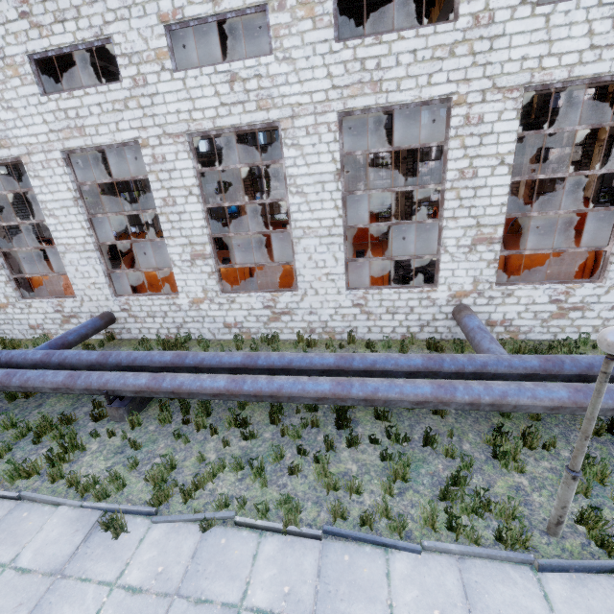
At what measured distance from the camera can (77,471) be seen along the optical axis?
248 inches

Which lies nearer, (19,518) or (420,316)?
(19,518)

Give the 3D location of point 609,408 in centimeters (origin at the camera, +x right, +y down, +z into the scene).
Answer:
(543, 182, 551)

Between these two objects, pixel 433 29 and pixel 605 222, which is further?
pixel 605 222

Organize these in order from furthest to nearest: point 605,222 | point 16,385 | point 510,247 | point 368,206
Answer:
point 368,206 > point 605,222 > point 510,247 > point 16,385

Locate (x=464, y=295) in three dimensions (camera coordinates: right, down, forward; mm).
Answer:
(4932, -345, 9594)

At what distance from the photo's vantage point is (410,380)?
6379mm

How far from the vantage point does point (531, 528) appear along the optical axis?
15.7ft

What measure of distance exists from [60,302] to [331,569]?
13.6 metres

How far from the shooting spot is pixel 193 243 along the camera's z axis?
10438mm

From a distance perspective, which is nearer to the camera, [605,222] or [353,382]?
[353,382]

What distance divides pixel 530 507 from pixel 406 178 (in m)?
24.5

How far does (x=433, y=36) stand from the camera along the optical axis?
289 inches

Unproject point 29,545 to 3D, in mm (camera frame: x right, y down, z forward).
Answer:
(-4711, 4044, 5207)

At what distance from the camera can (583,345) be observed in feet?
30.0

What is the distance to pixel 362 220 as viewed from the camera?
22.6 metres

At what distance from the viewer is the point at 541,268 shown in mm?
11555

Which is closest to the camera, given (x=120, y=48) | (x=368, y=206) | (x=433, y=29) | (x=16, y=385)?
(x=433, y=29)

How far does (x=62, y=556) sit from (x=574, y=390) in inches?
366

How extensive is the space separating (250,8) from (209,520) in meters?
11.5

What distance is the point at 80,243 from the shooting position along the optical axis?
11.2 meters

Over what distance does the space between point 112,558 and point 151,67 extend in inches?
449

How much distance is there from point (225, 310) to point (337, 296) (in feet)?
13.5
